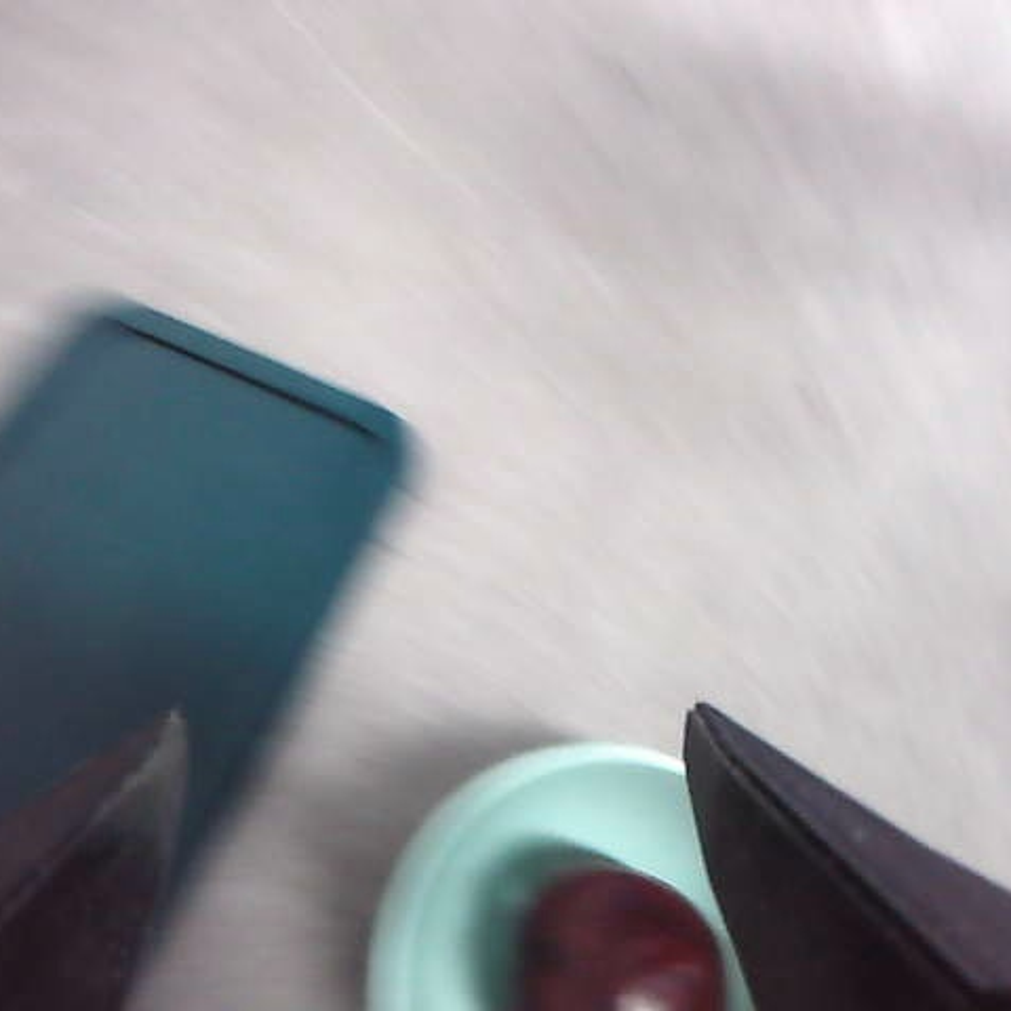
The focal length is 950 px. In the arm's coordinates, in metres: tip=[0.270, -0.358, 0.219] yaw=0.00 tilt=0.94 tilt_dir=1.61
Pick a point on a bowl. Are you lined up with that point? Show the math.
Bowl: pixel (445, 887)
Going straight down, the gripper lands at: (480, 957)
Error right in the image ≈ -0.009 m
Error up in the image ≈ 0.016 m
Image right, in the arm's axes = (cos(yaw), sin(yaw)) = (cos(0.00), sin(0.00)) = (1.000, 0.000)
Image up, in the arm's axes = (-sin(yaw), cos(yaw)) = (0.000, 1.000)
Move = error right * image right + error up * image up = -0.009 * (1.000, 0.000) + 0.016 * (0.000, 1.000) = (-0.009, 0.016) m
New position = tip + move = (0.270, -0.358) + (-0.009, 0.016) = (0.261, -0.342) m
Distance to move = sqrt((-0.009)^2 + 0.016^2) = 0.018 m
Lined up (within 0.02 m)? 0.018 < 0.02, so yes
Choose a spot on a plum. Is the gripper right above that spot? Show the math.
Plum: pixel (618, 944)
Going straight down, the gripper lands at: (480, 957)
Error right in the image ≈ 0.036 m
Error up in the image ≈ -0.001 m
Image right, in the arm's axes = (cos(yaw), sin(yaw)) = (cos(0.00), sin(0.00)) = (1.000, 0.000)
Image up, in the arm's axes = (-sin(yaw), cos(yaw)) = (0.000, 1.000)
Move = error right * image right + error up * image up = 0.036 * (1.000, 0.000) + (-0.001) * (0.000, 1.000) = (0.036, -0.001) m
New position = tip + move = (0.270, -0.358) + (0.036, -0.001) = (0.306, -0.359) m
Distance to move = sqrt(0.036^2 + (-0.001)^2) = 0.036 m
Lined up (within 0.02 m)? 0.036 >= 0.02, so no
